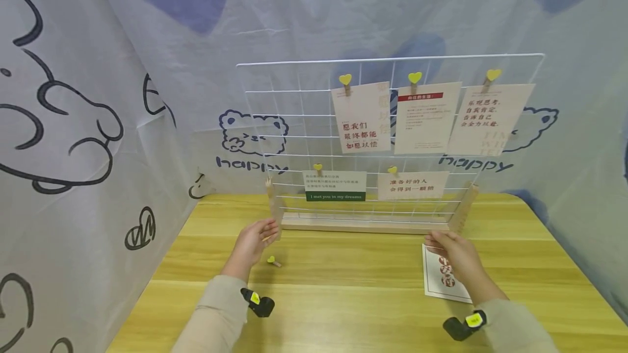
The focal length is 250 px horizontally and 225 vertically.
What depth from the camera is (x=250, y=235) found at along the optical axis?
1.483ft

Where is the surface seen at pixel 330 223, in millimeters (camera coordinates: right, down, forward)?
(40, 143, 679)

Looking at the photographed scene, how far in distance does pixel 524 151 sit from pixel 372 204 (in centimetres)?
42.2

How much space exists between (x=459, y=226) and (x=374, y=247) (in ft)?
0.69

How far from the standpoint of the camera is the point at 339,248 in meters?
0.64

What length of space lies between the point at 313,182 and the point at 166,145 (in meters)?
0.40

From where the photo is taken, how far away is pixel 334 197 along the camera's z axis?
598 millimetres

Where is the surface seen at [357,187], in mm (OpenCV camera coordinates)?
(94, 26, 562)

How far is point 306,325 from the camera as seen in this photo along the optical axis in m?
0.51

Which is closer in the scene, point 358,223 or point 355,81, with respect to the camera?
point 355,81

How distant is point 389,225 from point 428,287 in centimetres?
17.6

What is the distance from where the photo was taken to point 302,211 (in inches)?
27.40

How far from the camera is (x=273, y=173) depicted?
2.436ft

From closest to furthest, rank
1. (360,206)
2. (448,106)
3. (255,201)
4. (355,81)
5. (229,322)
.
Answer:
(229,322) → (448,106) → (355,81) → (360,206) → (255,201)

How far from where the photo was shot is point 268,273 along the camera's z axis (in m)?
0.59

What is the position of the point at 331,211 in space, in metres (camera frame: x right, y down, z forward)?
(0.043, 0.106, 0.673)

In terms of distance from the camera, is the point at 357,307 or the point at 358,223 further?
the point at 358,223

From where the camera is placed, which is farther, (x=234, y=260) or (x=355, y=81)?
(x=355, y=81)

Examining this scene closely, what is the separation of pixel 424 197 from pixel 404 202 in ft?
0.16

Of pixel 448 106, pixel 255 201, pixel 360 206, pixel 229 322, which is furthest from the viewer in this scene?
pixel 255 201

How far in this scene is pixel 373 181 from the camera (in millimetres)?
554

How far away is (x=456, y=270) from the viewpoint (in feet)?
1.37

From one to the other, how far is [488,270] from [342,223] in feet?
1.16
